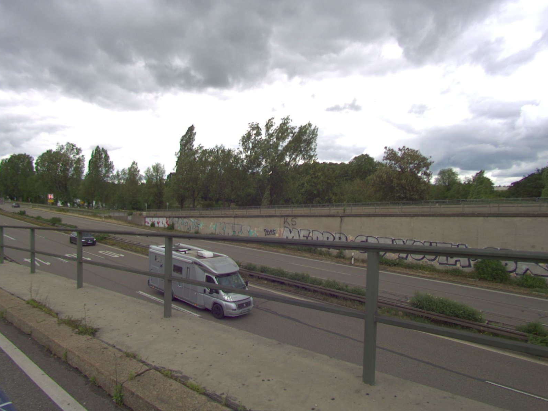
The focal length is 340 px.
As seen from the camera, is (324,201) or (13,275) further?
(324,201)

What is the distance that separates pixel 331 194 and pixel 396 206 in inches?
448

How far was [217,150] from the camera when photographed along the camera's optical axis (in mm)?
60648

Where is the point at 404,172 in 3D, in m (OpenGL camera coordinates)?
(15.51, 3.80, -42.10)

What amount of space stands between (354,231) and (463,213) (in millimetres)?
9881

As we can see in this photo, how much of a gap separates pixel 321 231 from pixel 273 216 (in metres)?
6.88

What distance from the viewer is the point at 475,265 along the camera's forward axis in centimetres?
2967

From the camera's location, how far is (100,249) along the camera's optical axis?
3619cm

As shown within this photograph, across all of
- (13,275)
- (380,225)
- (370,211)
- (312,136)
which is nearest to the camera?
(13,275)

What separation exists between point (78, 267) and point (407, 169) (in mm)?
36432

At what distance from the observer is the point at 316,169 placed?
50089 mm

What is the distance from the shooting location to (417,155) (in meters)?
42.6

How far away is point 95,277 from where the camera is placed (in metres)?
24.1

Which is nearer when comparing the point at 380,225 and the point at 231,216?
the point at 380,225

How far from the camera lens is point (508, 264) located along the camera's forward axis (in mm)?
28666

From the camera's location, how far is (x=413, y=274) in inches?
1188

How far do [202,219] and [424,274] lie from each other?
31837 millimetres

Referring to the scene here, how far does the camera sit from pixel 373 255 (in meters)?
34.8

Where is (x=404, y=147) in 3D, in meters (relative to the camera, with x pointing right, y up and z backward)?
(16.07, 7.05, -43.69)

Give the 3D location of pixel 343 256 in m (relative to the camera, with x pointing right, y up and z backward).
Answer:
(7.21, -5.16, -36.54)

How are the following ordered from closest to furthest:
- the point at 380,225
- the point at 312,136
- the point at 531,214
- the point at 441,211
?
the point at 531,214
the point at 380,225
the point at 441,211
the point at 312,136

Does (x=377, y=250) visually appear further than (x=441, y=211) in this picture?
No

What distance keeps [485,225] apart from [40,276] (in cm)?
3465
